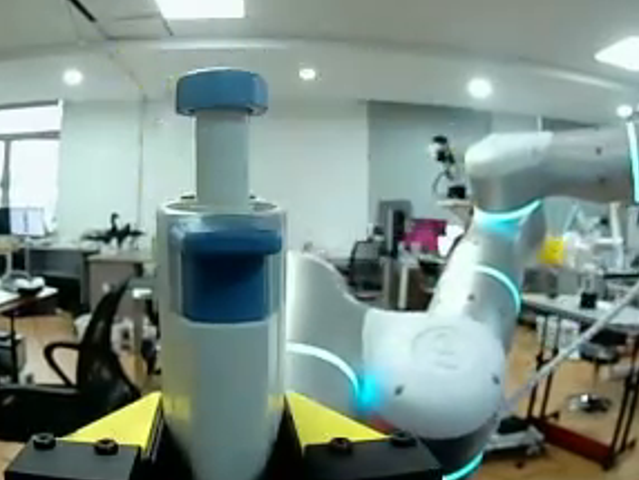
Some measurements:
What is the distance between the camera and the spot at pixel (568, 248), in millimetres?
Somewhere near 3932 millimetres.
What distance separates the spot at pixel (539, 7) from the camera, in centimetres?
The camera is 289.3 centimetres from the spot at pixel (539, 7).
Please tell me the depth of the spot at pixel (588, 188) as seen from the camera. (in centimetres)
Somewhere near 54.0 centimetres.
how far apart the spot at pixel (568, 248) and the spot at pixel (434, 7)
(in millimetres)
2390 millimetres or so.
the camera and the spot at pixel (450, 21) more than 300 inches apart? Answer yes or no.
No
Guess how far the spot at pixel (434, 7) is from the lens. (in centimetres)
310.6 centimetres or so.
